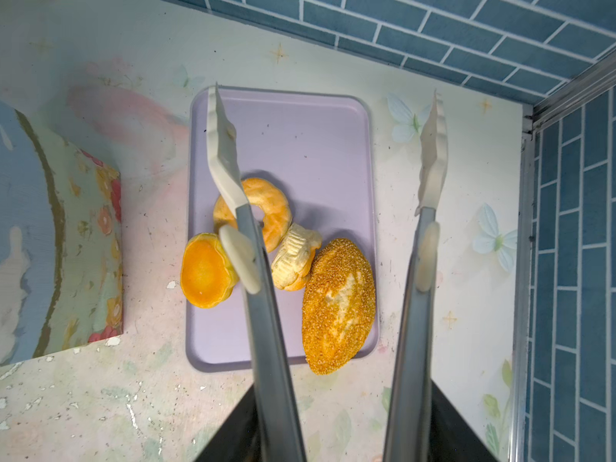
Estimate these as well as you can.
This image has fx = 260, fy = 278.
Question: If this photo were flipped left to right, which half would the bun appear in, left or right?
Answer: right

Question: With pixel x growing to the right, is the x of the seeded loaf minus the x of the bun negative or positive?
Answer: positive

